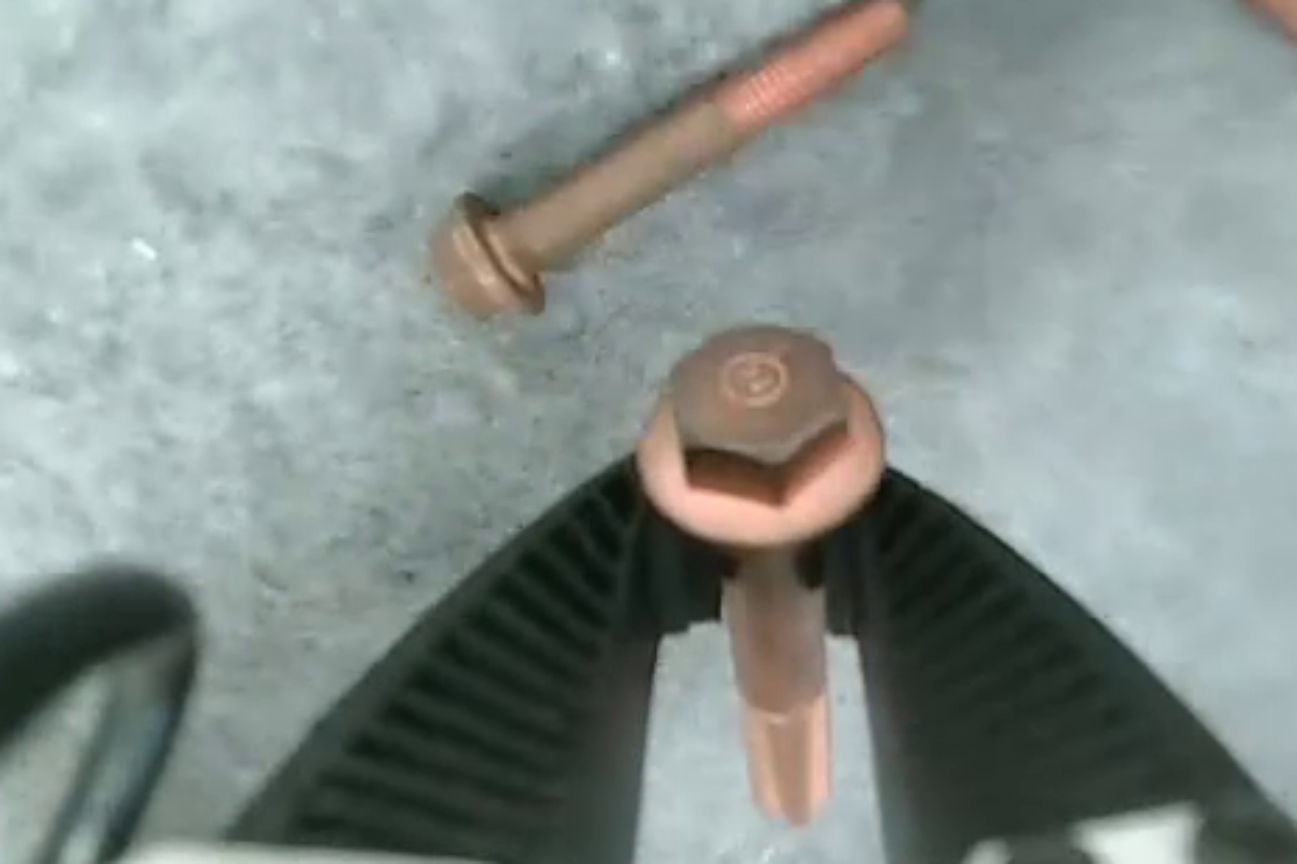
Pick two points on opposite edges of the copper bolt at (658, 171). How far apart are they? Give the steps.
Physical span ≈ 6.9 cm
Endpoints: (443, 282), (874, 60)
Span in pixels = √((874 − 443)² + (282 − 60)²) = 485 px
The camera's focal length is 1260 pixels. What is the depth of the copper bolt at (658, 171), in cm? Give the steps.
Depth = focal length × physical span ÷ span in pixels = 1260 × 6.9 ÷ 485 = 17.9 cm
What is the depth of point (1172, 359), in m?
0.209
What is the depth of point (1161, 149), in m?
0.194
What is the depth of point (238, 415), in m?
0.199
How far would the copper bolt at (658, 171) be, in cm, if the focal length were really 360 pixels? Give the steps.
Depth = focal length × physical span ÷ span in pixels = 360 × 6.9 ÷ 485 = 5.1 cm
